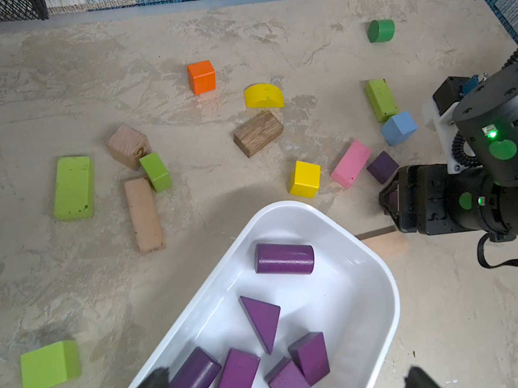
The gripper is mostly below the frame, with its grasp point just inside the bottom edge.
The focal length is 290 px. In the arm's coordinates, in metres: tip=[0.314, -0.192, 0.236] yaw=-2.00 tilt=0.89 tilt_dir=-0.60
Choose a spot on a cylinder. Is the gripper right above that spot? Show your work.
Cylinder: pixel (281, 259)
Spot straight below the gripper: (246, 358)
Offset right in the image ~ 0.029 m
Offset up in the image ~ 0.085 m
Image right, in the arm's axes = (cos(yaw), sin(yaw)) = (cos(-2.00), sin(-2.00)) = (-0.416, -0.909)
Image up, in the arm's axes = (-sin(yaw), cos(yaw)) = (0.909, -0.416)
Move = offset right * image right + offset up * image up = 0.029 * (-0.416, -0.909) + 0.085 * (0.909, -0.416) = (0.065, -0.062) m
Goal = tip + move = (0.314, -0.192) + (0.065, -0.062) = (0.379, -0.254) m
Length of the move = sqrt(0.065**2 + (-0.062)**2) = 0.090 m
Lined up (within 0.02 m)? 0.090 >= 0.02, so no
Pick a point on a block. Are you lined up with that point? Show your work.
Block: pixel (51, 366)
Spot straight below the gripper: (246, 358)
Offset right in the image ~ -0.152 m
Offset up in the image ~ -0.005 m
Image right, in the arm's axes = (cos(yaw), sin(yaw)) = (cos(-2.00), sin(-2.00)) = (-0.416, -0.909)
Image up, in the arm's axes = (-sin(yaw), cos(yaw)) = (0.909, -0.416)
Move = offset right * image right + offset up * image up = -0.152 * (-0.416, -0.909) + (-0.005) * (0.909, -0.416) = (0.059, 0.140) m
Goal = tip + move = (0.314, -0.192) + (0.059, 0.140) = (0.373, -0.052) m
Length of the move = sqrt(0.059**2 + 0.140**2) = 0.152 m
Lined up (within 0.02 m)? 0.152 >= 0.02, so no
